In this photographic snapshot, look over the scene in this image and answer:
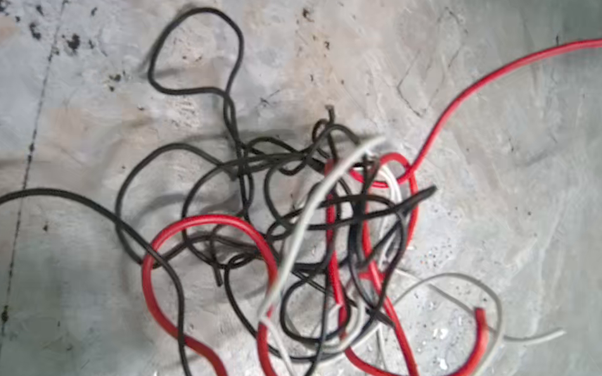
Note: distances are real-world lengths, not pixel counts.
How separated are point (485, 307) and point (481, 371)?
0.027 m

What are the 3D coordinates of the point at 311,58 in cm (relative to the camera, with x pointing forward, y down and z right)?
(17.3, -4.8, 0.3)

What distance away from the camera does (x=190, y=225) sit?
129 mm

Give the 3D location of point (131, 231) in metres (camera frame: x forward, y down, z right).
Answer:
(0.125, 0.013, -0.053)

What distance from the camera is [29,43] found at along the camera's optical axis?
4.56 inches

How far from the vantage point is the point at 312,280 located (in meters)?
0.160

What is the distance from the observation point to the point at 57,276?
11.6 centimetres

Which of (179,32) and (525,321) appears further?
(525,321)

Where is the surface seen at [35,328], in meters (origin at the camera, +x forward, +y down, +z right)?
(0.111, 0.038, -0.076)

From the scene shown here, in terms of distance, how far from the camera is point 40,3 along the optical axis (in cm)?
11.8

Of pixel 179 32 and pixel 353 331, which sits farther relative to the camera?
pixel 353 331

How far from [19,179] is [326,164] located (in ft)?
0.350

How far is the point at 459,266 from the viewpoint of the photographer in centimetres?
21.2

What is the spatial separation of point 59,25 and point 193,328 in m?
0.099

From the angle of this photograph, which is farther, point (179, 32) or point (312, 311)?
point (312, 311)

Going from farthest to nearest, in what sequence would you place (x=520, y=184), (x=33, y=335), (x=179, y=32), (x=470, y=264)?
1. (x=520, y=184)
2. (x=470, y=264)
3. (x=179, y=32)
4. (x=33, y=335)

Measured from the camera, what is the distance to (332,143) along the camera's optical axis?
6.84 inches

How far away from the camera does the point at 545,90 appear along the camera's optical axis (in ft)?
0.856

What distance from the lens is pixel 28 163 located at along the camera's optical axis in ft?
0.372

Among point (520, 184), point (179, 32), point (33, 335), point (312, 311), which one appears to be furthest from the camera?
point (520, 184)

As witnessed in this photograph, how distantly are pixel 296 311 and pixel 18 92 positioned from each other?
0.379 feet

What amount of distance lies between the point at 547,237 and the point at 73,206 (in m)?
0.239

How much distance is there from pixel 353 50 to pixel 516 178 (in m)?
0.114
